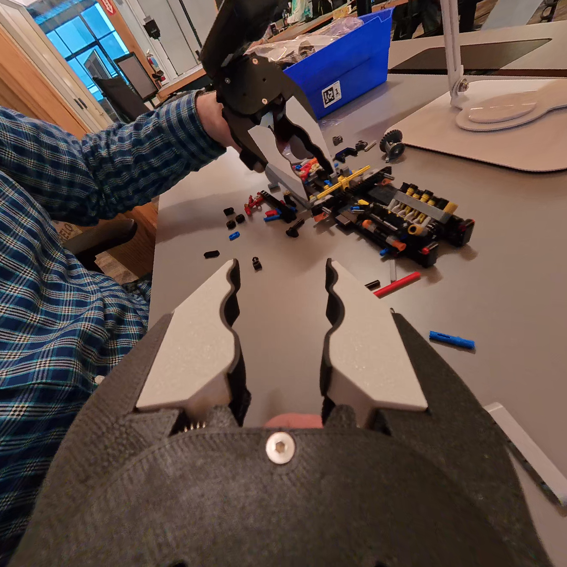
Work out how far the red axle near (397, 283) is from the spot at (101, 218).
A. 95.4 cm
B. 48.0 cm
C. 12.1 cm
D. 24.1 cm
B. 48.0 cm
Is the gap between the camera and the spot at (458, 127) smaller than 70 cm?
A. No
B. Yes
B. Yes
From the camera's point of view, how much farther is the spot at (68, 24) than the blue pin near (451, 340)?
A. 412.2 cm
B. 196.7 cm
A. 412.2 cm
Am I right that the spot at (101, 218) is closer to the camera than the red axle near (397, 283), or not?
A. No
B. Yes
A. No
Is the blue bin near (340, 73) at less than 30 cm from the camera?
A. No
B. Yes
A. No
